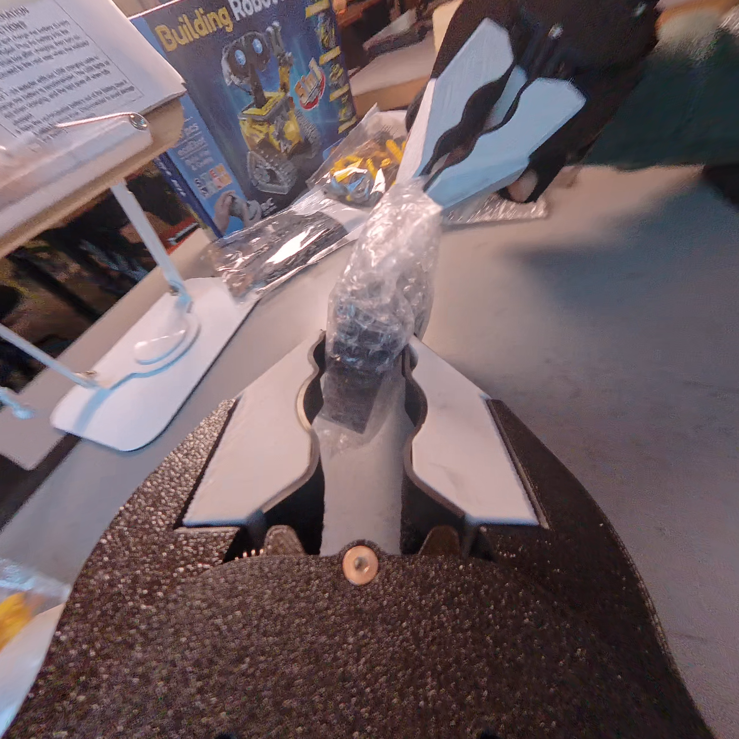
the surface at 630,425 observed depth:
0.166m
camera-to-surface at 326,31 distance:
0.436m
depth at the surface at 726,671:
0.109m
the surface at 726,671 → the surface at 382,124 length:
0.587m
